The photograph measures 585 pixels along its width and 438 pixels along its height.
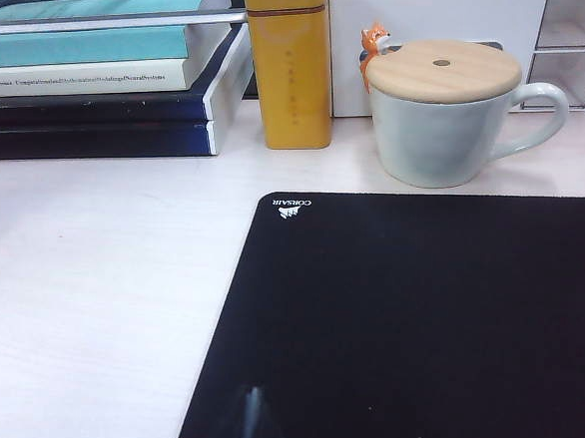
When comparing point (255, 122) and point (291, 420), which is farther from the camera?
point (255, 122)

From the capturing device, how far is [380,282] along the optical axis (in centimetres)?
26.9

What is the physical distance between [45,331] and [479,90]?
1.007 ft

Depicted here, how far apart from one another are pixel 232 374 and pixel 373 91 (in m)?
0.21

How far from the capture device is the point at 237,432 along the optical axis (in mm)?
80

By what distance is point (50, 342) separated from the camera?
27.1 cm

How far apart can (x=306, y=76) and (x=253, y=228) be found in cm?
13.2

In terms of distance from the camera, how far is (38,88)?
0.42 meters

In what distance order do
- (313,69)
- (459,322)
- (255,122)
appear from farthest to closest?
(255,122), (313,69), (459,322)

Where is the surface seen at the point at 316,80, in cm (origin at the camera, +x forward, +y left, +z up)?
(36.6, -2.0, 11.2)

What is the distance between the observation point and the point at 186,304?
0.28 m

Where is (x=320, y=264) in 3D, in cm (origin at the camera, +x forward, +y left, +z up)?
(28.7, -1.8, -2.9)

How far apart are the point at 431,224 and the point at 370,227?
4.0 cm

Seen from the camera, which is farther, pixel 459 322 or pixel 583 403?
pixel 459 322

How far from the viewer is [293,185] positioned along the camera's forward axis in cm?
37.1

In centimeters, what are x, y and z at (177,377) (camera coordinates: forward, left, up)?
(24.1, 6.1, -8.4)

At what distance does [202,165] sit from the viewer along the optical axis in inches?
16.31

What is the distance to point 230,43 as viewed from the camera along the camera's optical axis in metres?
0.48

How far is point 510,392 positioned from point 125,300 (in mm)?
224

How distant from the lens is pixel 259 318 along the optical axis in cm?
25.9

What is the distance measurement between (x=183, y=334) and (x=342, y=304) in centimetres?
9.4

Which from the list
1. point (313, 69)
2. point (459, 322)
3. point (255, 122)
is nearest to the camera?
point (459, 322)

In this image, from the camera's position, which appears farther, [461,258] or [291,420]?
[461,258]
